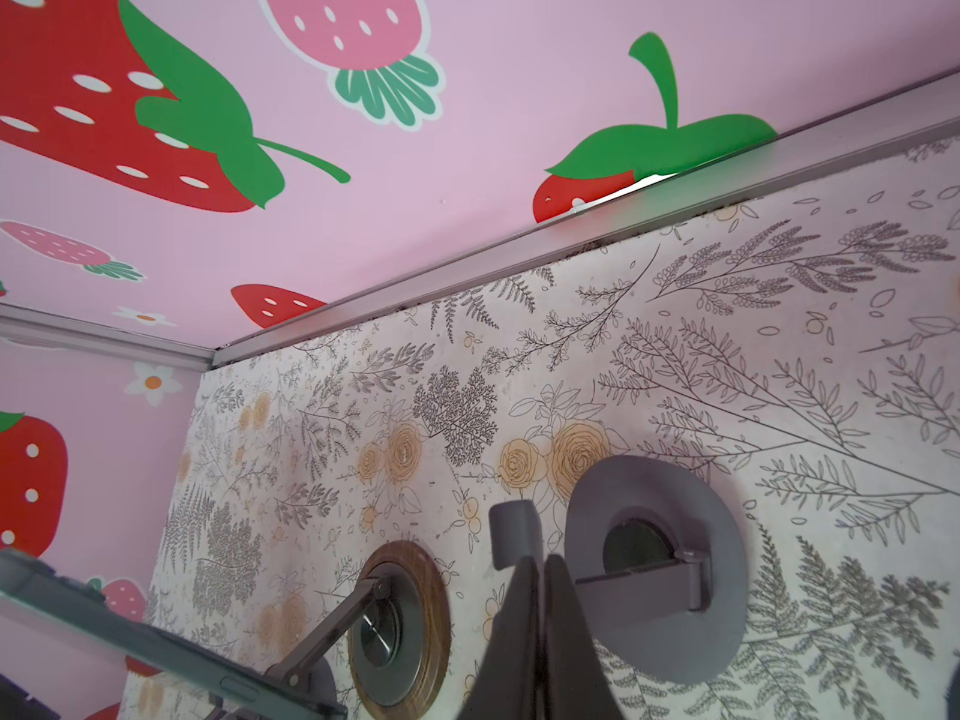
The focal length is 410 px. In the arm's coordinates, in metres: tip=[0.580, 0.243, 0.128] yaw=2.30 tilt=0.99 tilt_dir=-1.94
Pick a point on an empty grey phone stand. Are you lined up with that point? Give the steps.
Empty grey phone stand: pixel (657, 568)
Where the gripper would land, going straight down: (664, 554)
Gap right in the picture ≈ 0.002 m
Gap up in the picture ≈ -0.003 m
Picture right, in the arm's axes = (cos(yaw), sin(yaw)) = (cos(2.30), sin(2.30)) = (-0.666, 0.746)
Picture up, in the arm's axes = (-sin(yaw), cos(yaw)) = (-0.746, -0.666)
Move = gap right * picture right + gap up * picture up = 0.002 * (-0.666, 0.746) + (-0.003) * (-0.746, -0.666) = (0.001, 0.003) m
Goal = tip + move = (0.580, 0.243) + (0.001, 0.003) = (0.581, 0.246) m
Length of the move = sqrt(0.001^2 + 0.003^2) = 0.003 m
Lined up (within 0.02 m)? 0.003 < 0.02, so yes
